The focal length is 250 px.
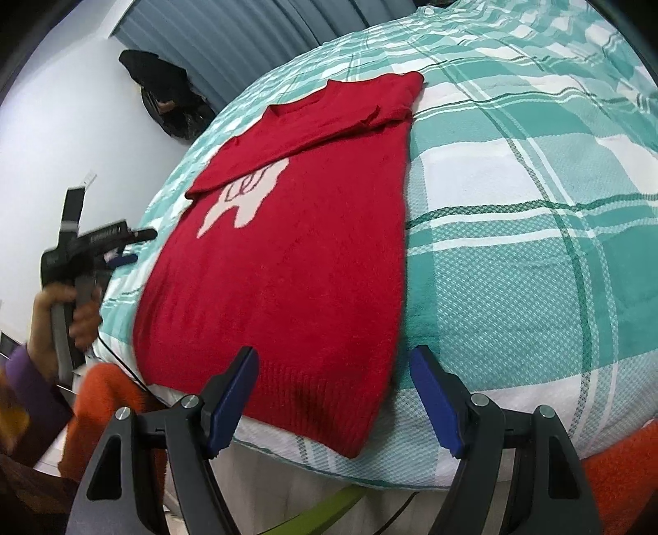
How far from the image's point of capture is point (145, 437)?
54 millimetres

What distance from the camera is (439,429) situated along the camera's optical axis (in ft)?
0.232

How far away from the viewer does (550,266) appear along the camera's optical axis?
0.289 ft

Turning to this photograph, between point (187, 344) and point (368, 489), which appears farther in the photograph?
point (368, 489)

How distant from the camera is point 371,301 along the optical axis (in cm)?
12.5

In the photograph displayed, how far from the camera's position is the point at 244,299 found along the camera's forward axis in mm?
168

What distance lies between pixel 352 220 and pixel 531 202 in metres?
0.112

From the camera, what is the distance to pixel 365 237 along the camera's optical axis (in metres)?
0.144

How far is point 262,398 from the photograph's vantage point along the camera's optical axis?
141mm

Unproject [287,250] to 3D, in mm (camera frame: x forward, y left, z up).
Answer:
(168, 31, 21)

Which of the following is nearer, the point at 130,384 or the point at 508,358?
the point at 508,358

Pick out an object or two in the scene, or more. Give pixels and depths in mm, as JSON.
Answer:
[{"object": "pale motif", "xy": [246, 197], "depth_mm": 239}, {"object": "dark garment", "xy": [164, 98], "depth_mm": 1453}, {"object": "teal-and-white checked bedspread", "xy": [513, 246], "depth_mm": 103}, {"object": "sleeve", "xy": [312, 119], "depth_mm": 307}, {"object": "red sweater", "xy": [287, 263], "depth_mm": 163}]

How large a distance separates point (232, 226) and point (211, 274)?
0.050m

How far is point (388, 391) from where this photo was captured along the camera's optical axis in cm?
11.1

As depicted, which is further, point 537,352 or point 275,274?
point 275,274

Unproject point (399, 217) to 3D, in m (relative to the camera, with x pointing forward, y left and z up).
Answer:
(0.141, -0.039, 0.038)

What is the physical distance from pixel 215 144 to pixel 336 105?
438 mm

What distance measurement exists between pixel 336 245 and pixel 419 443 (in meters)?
0.122
